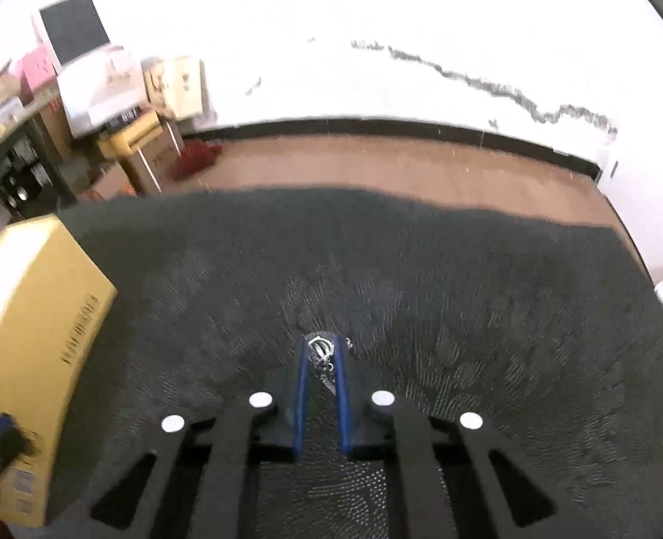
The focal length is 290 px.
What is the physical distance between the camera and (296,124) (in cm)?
133.8

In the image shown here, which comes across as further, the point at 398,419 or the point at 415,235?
the point at 415,235

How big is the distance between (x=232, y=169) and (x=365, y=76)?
76.7cm

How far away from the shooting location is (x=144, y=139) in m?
1.00

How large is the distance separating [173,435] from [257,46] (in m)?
1.49

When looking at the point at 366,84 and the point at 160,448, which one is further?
the point at 366,84

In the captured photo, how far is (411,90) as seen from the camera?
1094 mm

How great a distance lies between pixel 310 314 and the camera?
210 millimetres

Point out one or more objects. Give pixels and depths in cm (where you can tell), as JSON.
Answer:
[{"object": "cloth", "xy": [459, 296], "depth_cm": 20.8}, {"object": "yellow box", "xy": [37, 323]}, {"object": "wooden floor strip", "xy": [366, 166], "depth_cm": 114.7}, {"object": "silver chain necklace", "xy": [322, 351]}]

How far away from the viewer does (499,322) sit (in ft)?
0.62

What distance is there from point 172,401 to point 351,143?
1.35m

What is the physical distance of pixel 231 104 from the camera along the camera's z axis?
1.28 metres

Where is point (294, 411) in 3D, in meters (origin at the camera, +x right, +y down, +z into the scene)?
(-0.011, 0.042, 0.077)

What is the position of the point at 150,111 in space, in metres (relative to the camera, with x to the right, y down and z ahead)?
(-0.832, -0.743, 0.976)

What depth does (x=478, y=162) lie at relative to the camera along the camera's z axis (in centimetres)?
113.6

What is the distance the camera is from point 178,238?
281 millimetres

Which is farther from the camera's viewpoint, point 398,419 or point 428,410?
point 428,410

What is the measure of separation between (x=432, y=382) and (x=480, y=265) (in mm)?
115
